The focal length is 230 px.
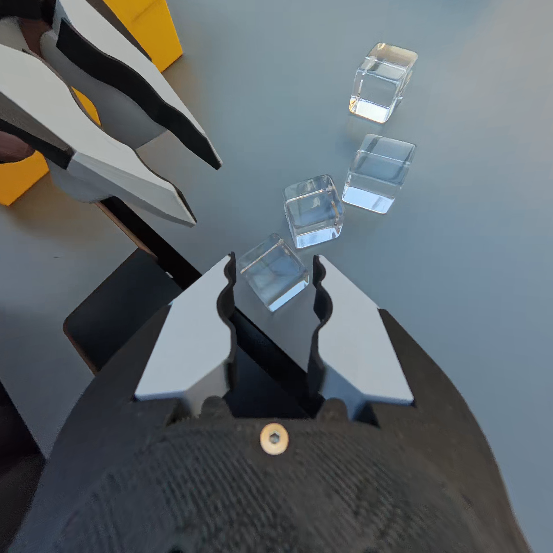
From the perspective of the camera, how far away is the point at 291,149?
9.01 inches

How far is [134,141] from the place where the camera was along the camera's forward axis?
16.3cm

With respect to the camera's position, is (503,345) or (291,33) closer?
(503,345)

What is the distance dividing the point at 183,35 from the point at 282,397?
0.429m

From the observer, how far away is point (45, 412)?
0.186 meters

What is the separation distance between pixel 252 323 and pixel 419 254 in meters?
0.145

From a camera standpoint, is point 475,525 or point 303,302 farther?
point 303,302

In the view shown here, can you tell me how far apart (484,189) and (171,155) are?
0.291 metres

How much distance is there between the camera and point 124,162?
114 millimetres

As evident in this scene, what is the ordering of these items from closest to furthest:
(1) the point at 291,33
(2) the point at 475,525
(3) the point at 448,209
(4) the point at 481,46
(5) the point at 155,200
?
(2) the point at 475,525, (5) the point at 155,200, (3) the point at 448,209, (4) the point at 481,46, (1) the point at 291,33

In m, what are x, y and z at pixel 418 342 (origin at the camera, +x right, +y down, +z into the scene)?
(0.102, 0.047, 0.169)

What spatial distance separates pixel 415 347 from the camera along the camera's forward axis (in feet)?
0.247

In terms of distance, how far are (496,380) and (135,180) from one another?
250mm

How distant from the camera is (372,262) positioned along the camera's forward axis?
7.44 inches

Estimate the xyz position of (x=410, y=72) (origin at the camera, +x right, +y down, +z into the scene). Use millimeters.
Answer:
(114, -174, 200)

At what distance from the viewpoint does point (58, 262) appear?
225mm

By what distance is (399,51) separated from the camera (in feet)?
0.649

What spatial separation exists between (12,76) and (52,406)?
0.723 feet

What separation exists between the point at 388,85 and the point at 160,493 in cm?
27.3

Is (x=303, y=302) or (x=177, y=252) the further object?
(x=177, y=252)

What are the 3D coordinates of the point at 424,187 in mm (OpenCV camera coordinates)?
(127, -76, 201)

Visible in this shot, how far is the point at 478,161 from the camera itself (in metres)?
0.201

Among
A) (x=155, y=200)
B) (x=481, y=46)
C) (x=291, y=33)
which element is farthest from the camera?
(x=291, y=33)
